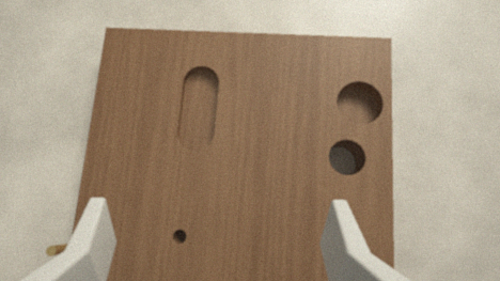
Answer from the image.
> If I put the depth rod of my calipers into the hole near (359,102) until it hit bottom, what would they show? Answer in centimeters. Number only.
1.1
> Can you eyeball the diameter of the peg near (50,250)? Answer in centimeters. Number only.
0.5
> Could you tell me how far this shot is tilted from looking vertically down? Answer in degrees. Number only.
12
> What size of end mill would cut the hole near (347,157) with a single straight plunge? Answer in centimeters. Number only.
2.0
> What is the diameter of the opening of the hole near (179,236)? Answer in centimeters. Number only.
0.8
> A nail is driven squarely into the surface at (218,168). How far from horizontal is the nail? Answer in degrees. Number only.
90
